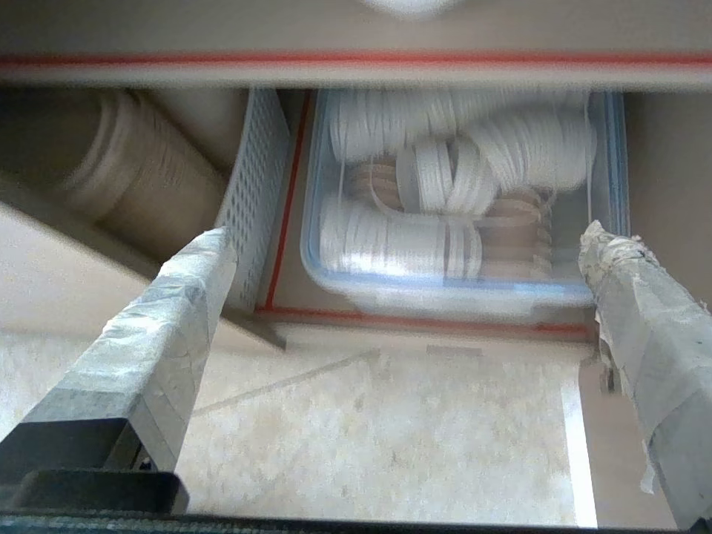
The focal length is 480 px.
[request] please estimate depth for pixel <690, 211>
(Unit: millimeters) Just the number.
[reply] 362
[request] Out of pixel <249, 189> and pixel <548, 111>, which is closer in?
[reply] pixel <548, 111>
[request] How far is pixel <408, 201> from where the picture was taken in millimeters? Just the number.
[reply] 489
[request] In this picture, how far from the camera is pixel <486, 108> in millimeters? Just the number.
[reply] 503
